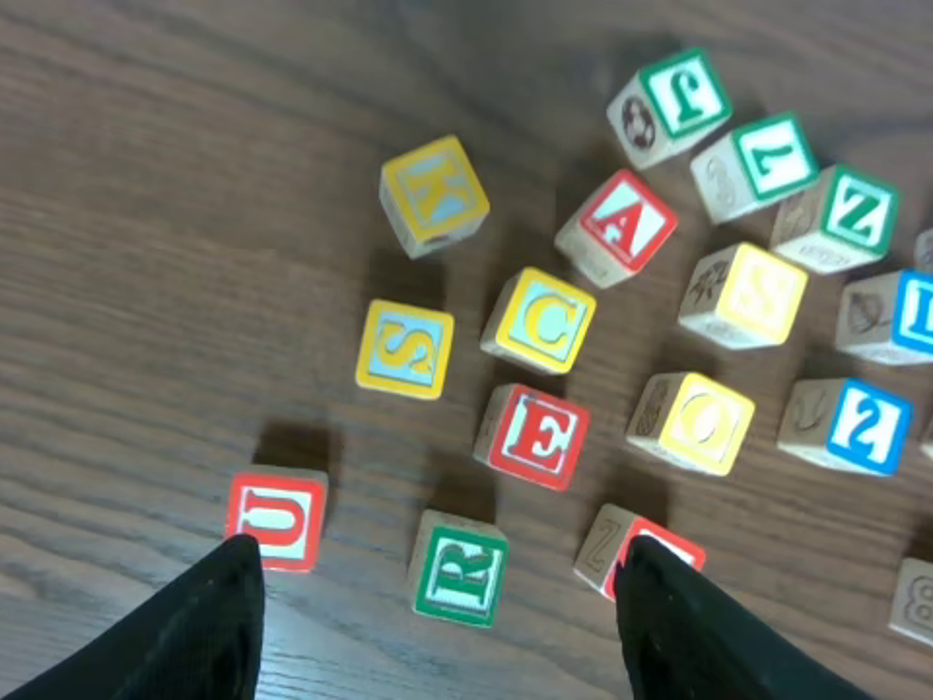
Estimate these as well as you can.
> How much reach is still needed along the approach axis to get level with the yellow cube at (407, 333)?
12.7cm
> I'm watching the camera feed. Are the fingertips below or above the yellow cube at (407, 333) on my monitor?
below
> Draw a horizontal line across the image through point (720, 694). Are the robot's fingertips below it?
no
